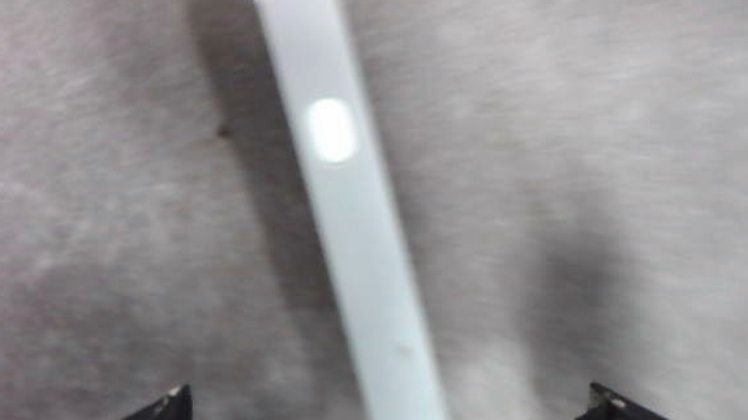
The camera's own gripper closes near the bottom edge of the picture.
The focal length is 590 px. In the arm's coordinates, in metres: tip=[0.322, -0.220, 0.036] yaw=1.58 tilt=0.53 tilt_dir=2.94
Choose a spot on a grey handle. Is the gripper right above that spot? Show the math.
Grey handle: pixel (373, 300)
Spot straight below the gripper: (379, 402)
Gap right in the picture ≈ -0.002 m
Gap up in the picture ≈ 0.026 m
Picture right, in the arm's axes = (cos(yaw), sin(yaw)) = (cos(1.58), sin(1.58)) = (-0.009, 1.000)
Picture up, in the arm's axes = (-sin(yaw), cos(yaw)) = (-1.000, -0.009)
Move = gap right * picture right + gap up * picture up = -0.002 * (-0.009, 1.000) + 0.026 * (-1.000, -0.009) = (-0.026, -0.002) m
Target = tip + move = (0.322, -0.220) + (-0.026, -0.002) = (0.296, -0.222) m
Length of the move = sqrt((-0.026)^2 + (-0.002)^2) = 0.026 m
Lined up (within 0.02 m)? 0.026 >= 0.02, so no
